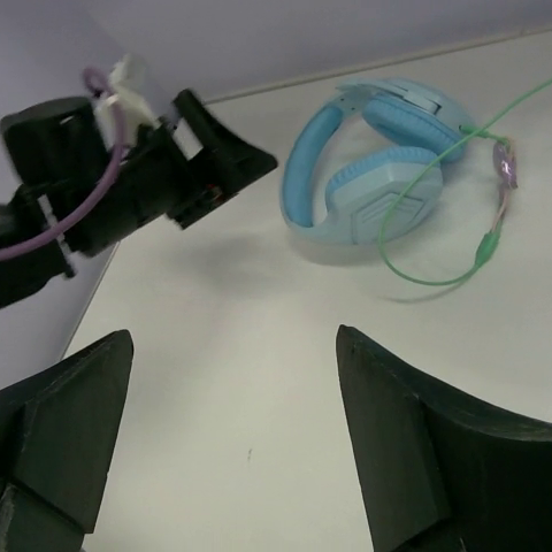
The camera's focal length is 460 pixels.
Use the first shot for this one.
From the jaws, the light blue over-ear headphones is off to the right as seen in the photo.
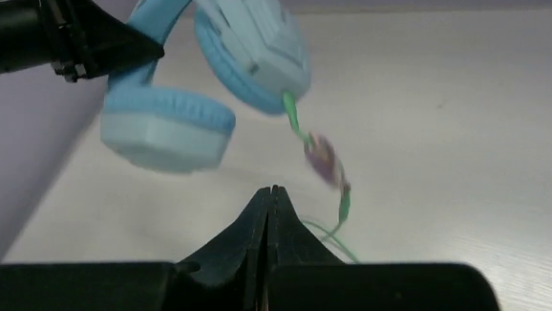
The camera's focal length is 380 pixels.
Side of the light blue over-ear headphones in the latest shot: left.
